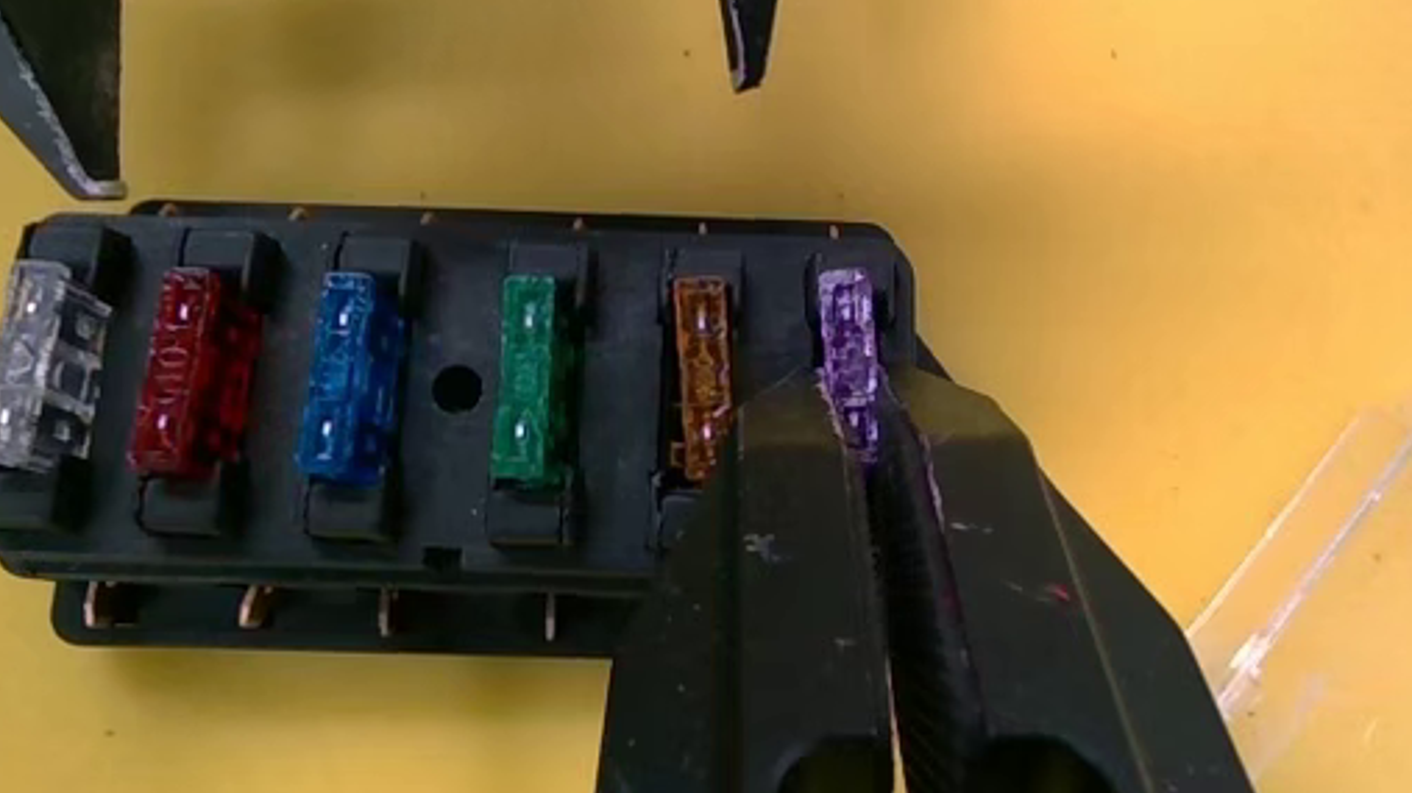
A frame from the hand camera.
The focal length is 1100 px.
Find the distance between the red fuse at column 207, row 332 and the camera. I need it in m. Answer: 0.103
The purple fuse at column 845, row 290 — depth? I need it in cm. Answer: 10.2
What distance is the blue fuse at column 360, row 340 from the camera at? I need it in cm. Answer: 10.4
